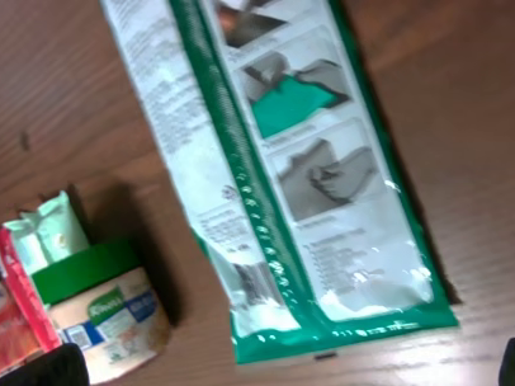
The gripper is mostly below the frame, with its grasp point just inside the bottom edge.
Prompt: Gripper needs to go left or right to reach the green plastic glove packet located at (249,80)?
Response: Left.

Prompt: Left or right: where is the jar located at (94,287) relative to the jaws?
Response: Left.

Prompt: Robot self-check: advance 300 mm in gripper direction; still short of the green plastic glove packet located at (249,80)?
Response: No.

Prompt: Given the gripper's current pointing direction, how far ahead of the fingertips is the jar located at (94,287) (millimetres)?
Response: 145 mm.

Prompt: What is the vertical displacement of the green plastic glove packet located at (249,80) from the gripper axis in the end effector's frame (millimetres)?
Response: Up by 51 mm.

